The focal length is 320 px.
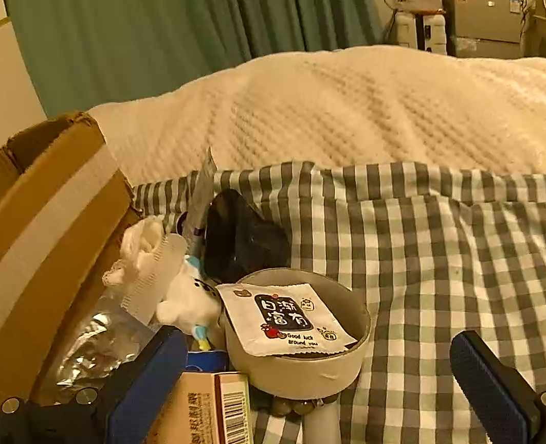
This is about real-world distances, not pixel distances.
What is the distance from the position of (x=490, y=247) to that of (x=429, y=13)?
166.1 cm

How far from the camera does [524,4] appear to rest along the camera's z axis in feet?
3.452

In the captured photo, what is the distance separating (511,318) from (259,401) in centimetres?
15.6

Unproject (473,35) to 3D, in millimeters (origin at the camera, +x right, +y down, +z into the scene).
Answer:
(1006, -1022, 1217)

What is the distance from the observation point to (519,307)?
141mm

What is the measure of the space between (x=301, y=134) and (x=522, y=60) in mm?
403

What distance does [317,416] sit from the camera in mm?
149

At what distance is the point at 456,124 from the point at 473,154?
1.53 inches

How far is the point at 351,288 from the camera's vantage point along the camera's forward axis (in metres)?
0.201

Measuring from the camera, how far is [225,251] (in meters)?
0.215

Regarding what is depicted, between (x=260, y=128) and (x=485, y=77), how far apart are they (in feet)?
0.916

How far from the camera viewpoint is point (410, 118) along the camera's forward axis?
0.261m

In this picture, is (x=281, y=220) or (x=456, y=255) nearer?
(x=456, y=255)

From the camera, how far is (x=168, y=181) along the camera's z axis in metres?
0.333

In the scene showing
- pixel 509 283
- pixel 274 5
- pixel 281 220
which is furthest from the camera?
pixel 274 5

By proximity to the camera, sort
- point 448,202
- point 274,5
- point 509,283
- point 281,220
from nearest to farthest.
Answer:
point 509,283
point 448,202
point 281,220
point 274,5

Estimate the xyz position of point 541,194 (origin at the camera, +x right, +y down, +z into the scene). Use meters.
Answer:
(0.201, -0.025, 0.176)

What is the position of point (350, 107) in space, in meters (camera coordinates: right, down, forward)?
(0.073, -0.113, 0.291)

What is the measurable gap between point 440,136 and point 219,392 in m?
0.253

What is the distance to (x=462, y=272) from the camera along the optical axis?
0.170 meters

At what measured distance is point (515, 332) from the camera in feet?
0.437

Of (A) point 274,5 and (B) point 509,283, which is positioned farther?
(A) point 274,5

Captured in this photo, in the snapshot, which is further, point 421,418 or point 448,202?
point 448,202
